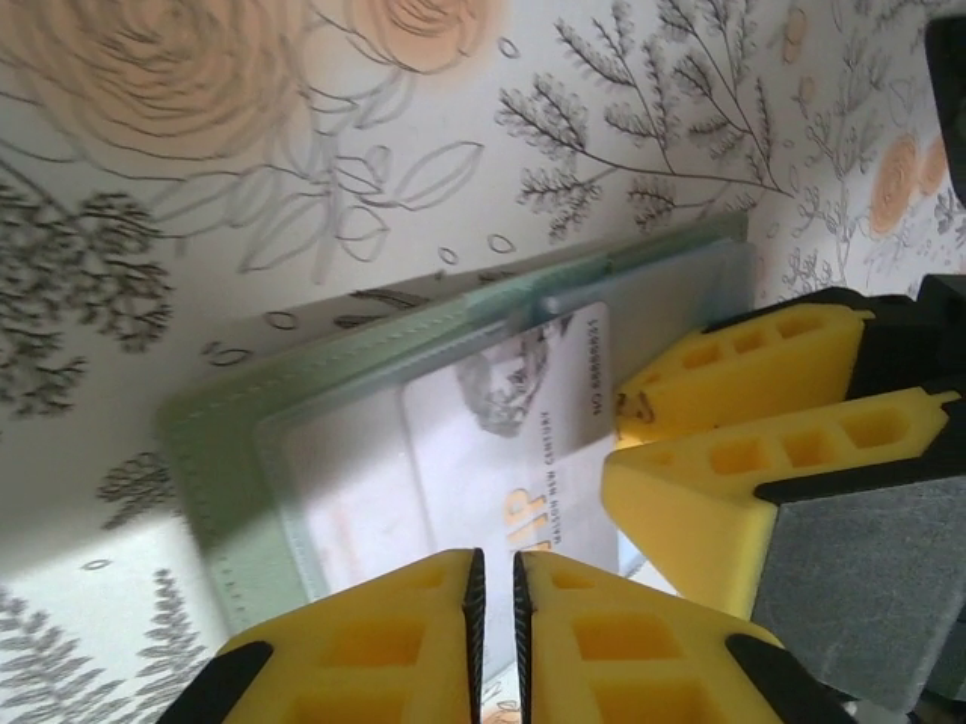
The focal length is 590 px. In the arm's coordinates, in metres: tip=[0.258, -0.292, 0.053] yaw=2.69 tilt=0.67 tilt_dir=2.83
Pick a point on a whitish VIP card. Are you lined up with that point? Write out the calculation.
Whitish VIP card: at (510, 423)
Going straight down, the gripper lands at: (403, 494)
Error right in the picture ≈ 0.026 m
Error up in the picture ≈ 0.007 m
Picture right, in the arm's axes = (cos(yaw), sin(yaw)) = (cos(2.69), sin(2.69)) = (-0.900, 0.436)
Picture up, in the arm's axes = (-sin(yaw), cos(yaw)) = (-0.436, -0.900)
Move = error right × picture right + error up × picture up = 0.026 × (-0.900, 0.436) + 0.007 × (-0.436, -0.900) = (-0.026, 0.005) m
Goal = tip + move = (0.258, -0.292) + (-0.026, 0.005) = (0.232, -0.287) m
Length of the move = √((-0.026)² + 0.005²) = 0.026 m
Lined up (within 0.02 m)? 0.026 ≥ 0.02, so no
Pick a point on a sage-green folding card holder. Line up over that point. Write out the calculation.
Sage-green folding card holder: at (209, 423)
Going straight down, the gripper lands at: (403, 494)
Error right in the picture ≈ -0.031 m
Error up in the picture ≈ 0.023 m
Picture right, in the arm's axes = (cos(yaw), sin(yaw)) = (cos(2.69), sin(2.69)) = (-0.900, 0.436)
Picture up, in the arm's axes = (-sin(yaw), cos(yaw)) = (-0.436, -0.900)
Move = error right × picture right + error up × picture up = -0.031 × (-0.900, 0.436) + 0.023 × (-0.436, -0.900) = (0.018, -0.034) m
Goal = tip + move = (0.258, -0.292) + (0.018, -0.034) = (0.276, -0.326) m
Length of the move = √(0.018² + (-0.034)²) = 0.038 m
Lined up before the move (within 0.02 m)? 0.038 ≥ 0.02, so no
